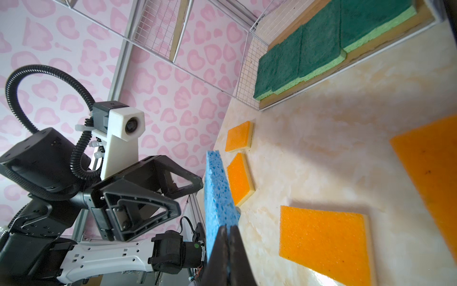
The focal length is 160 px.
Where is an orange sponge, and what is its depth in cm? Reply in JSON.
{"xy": [324, 239], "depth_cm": 19.7}
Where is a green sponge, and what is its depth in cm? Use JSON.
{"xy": [369, 17], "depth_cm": 20.8}
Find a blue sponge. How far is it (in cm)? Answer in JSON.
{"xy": [222, 215], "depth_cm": 11.0}
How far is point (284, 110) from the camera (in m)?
0.35
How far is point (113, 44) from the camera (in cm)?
54.4
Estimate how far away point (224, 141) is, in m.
0.59
